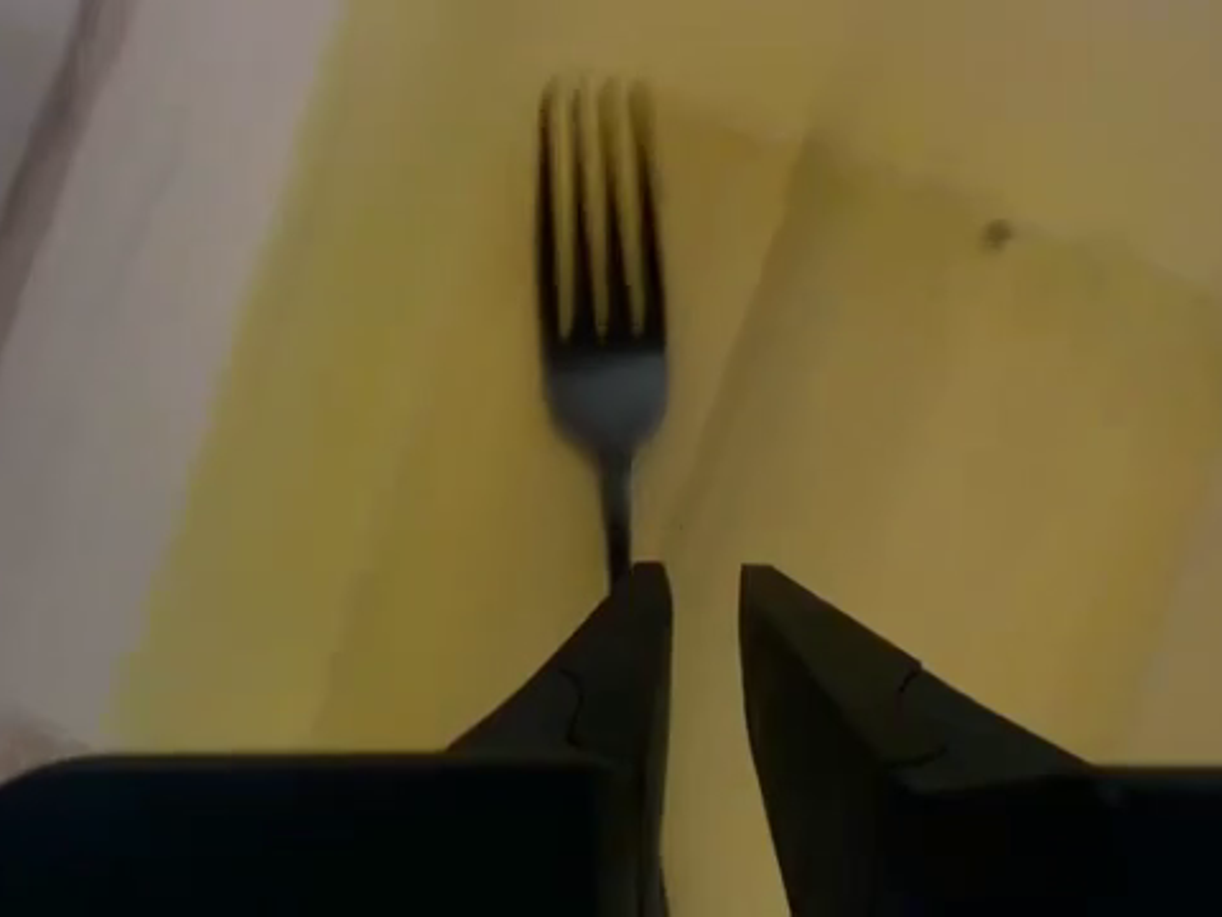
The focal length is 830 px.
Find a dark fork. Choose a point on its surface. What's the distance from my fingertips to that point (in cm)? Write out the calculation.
Where the fingertips would meet: pixel (720, 610), depth ≈ 11.0 cm
Dark fork: pixel (602, 355), depth ≈ 16.6 cm
Forward = object depth − fingertip depth = 16.6 − 11.0 = 5.6 cm
Right of the fingertips ≈ -1.9 cm
Down from the fingertips ≈ -4.1 cm
Straight-line distance = √(forward² + right² + down²) = √(5.6² + (-1.9)² + (-4.1)²) = 7.2 cm
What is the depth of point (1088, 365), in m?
0.179
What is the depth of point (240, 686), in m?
0.166
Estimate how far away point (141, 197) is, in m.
0.164
